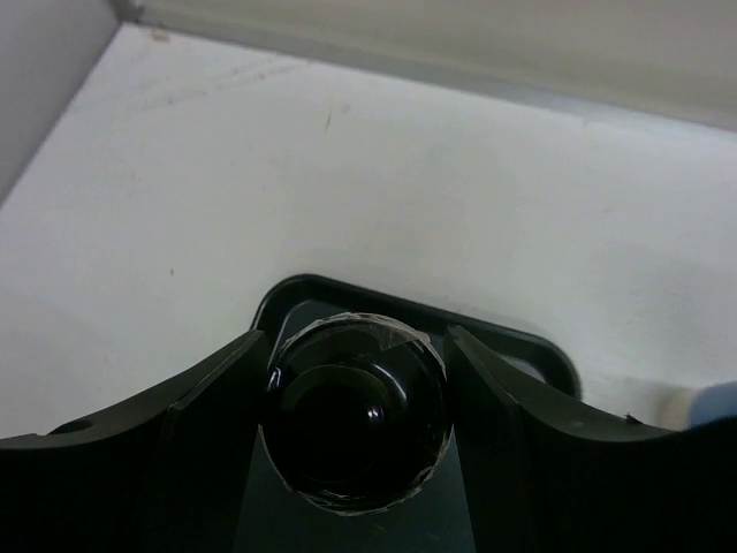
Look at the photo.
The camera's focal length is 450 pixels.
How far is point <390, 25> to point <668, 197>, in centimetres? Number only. 29.1
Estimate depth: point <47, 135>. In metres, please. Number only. 0.485
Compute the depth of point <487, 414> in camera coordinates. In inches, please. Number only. 3.8
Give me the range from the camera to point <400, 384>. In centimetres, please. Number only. 12.1
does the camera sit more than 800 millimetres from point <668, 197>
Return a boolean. false
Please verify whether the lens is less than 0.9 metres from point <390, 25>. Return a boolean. true
